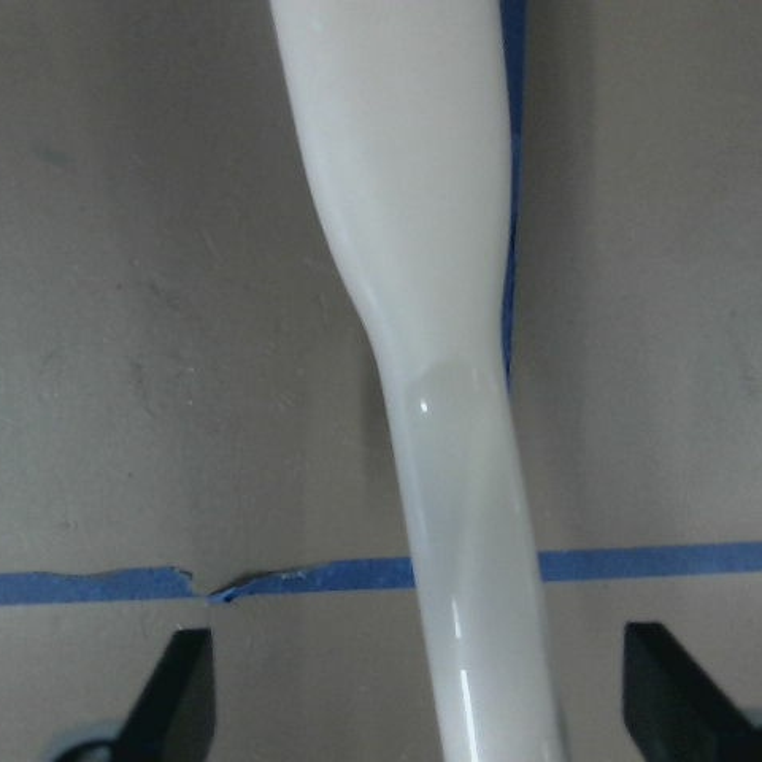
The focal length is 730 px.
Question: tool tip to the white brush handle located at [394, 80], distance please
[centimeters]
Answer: 11.6 cm from the fingertips.

